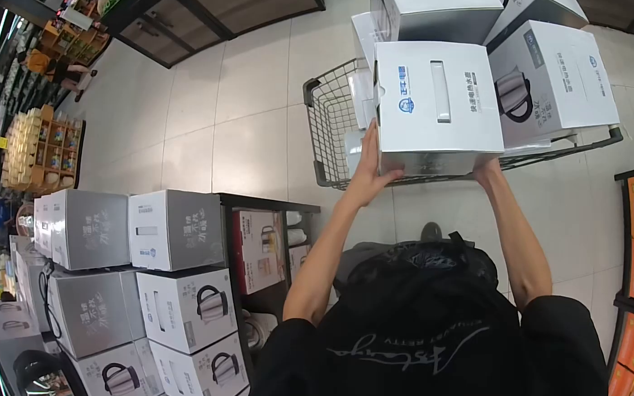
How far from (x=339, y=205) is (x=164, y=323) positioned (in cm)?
53.1

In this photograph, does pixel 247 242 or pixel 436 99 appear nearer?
pixel 436 99

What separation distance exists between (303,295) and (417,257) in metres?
0.210

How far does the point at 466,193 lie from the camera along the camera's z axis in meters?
1.188

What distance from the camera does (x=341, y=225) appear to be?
0.485 meters

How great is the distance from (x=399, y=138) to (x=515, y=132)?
1.092 ft

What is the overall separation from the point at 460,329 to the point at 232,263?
0.660 m

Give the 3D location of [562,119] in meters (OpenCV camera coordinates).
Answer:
(0.350, -0.116, 0.274)

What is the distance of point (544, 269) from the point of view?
1.099 ft

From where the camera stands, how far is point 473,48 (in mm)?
346

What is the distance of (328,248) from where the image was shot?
477mm

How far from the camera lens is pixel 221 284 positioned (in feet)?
2.313

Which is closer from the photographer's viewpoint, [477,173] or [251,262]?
[477,173]

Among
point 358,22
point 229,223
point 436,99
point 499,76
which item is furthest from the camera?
point 229,223

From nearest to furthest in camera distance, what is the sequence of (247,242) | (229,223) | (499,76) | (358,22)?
1. (499,76)
2. (358,22)
3. (229,223)
4. (247,242)

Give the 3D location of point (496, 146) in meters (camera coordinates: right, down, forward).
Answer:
(0.254, -0.075, 0.334)

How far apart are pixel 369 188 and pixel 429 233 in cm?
100.4

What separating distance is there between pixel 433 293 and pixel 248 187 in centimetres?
158.2

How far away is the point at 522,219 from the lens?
1.232 feet

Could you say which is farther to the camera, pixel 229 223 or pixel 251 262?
pixel 251 262

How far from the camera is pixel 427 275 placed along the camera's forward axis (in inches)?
16.65

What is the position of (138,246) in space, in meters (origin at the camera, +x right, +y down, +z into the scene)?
(-0.471, 0.126, 0.611)

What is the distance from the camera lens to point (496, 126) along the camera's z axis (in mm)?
331
